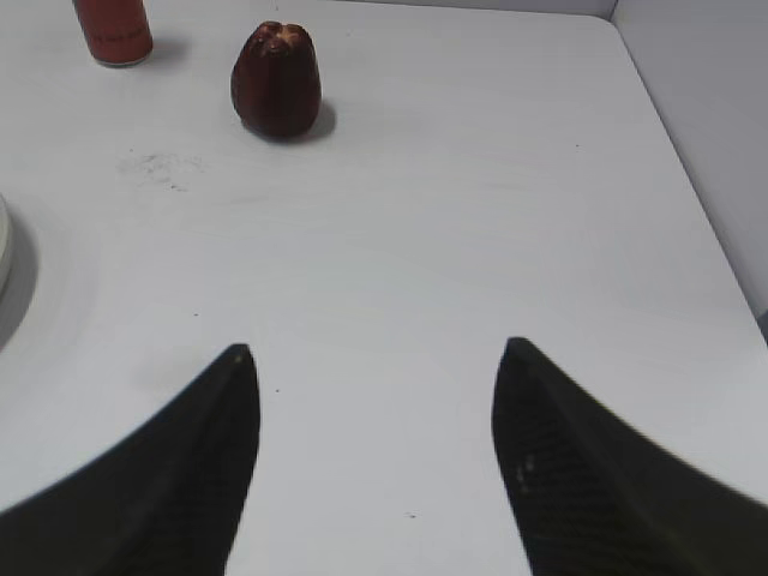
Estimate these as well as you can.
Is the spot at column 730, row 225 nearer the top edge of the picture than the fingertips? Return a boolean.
true
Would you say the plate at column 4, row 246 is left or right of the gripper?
left
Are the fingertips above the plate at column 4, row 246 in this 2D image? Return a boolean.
false
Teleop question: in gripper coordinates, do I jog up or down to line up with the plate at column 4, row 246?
down
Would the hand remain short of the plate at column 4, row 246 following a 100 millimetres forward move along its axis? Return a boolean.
true
